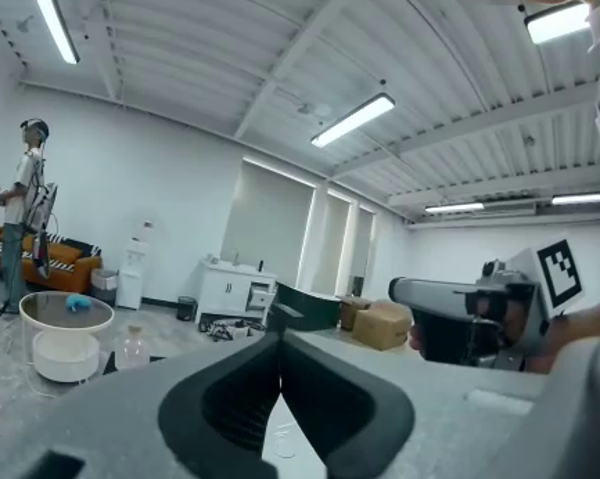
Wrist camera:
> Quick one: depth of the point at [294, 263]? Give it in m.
Somewhere near 4.021 meters.
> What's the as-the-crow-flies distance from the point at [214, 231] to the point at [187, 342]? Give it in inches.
I get 67.3 inches.
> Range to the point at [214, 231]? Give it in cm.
About 308.6 centimeters.
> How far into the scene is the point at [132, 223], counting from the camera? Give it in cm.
It's roughly 242.0 centimeters from the lens.
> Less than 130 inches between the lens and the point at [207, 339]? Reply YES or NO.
YES.
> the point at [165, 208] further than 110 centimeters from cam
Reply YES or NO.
YES.
